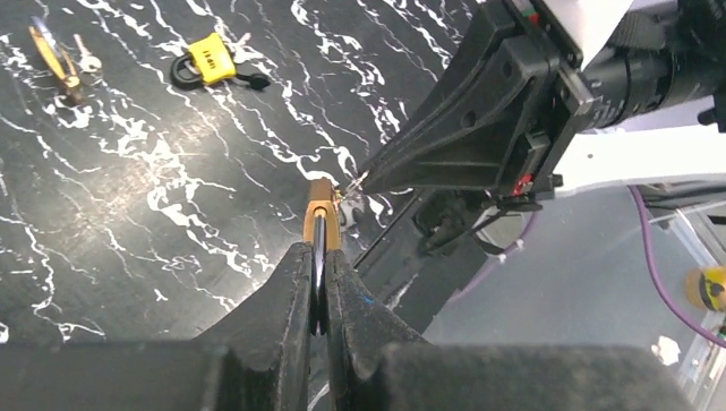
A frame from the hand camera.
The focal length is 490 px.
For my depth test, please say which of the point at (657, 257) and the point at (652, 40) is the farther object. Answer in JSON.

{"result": "point at (657, 257)"}

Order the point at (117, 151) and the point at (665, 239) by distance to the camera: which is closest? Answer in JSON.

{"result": "point at (117, 151)"}

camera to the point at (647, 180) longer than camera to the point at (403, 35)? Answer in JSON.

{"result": false}

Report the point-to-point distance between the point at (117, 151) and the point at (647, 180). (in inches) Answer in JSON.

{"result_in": 21.3}

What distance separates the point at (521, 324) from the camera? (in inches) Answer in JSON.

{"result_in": 26.6}

